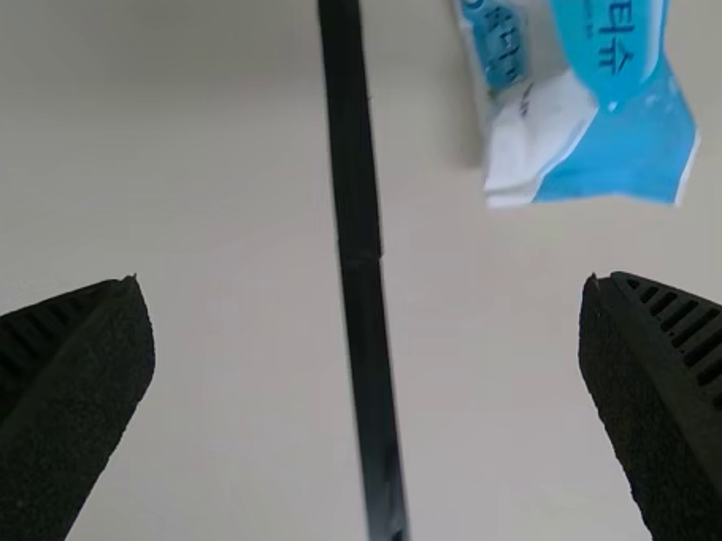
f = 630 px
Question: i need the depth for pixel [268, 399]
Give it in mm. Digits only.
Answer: 273

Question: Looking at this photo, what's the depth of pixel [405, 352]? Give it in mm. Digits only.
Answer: 275

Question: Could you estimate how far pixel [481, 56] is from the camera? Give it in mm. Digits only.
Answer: 255

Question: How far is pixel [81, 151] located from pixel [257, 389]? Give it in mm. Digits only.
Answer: 124

